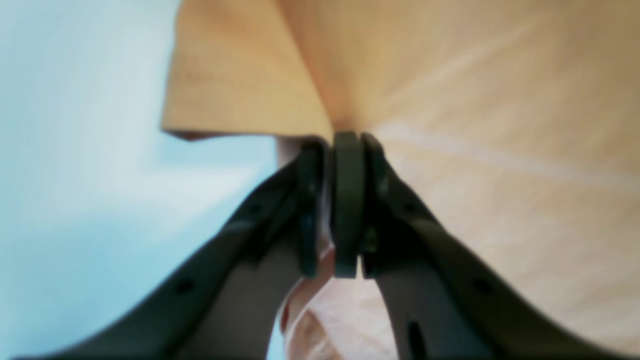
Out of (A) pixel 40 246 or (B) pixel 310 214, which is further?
(A) pixel 40 246

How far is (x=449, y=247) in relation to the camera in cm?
7.1

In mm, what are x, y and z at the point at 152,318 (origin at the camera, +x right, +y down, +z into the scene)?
(-28, 23, 58)

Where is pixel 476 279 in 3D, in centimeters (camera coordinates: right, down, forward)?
(3.0, 1.9, 6.3)

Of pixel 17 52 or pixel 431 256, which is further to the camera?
pixel 17 52

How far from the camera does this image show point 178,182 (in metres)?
0.138

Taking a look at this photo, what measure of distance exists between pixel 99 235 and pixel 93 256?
0.012m

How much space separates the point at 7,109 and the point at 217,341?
0.150 meters

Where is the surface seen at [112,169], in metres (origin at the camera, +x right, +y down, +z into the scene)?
(-0.084, -0.004, 0.142)

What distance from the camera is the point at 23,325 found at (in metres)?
0.174

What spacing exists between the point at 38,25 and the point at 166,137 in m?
0.066

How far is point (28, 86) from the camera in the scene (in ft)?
0.462

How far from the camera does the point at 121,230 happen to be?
148 mm

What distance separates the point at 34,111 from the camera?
14.3cm

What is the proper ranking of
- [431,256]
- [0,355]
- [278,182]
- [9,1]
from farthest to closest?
[0,355]
[9,1]
[278,182]
[431,256]

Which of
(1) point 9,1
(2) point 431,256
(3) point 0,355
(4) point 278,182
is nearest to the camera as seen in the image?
(2) point 431,256

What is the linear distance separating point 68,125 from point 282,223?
0.112m

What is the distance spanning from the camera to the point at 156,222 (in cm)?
14.4

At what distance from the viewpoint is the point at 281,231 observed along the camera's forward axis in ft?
0.292

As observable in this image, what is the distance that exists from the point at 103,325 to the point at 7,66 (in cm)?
11.8

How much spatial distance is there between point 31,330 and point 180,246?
0.101 meters

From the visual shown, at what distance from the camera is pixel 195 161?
133 mm

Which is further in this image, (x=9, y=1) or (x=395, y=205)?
(x=9, y=1)
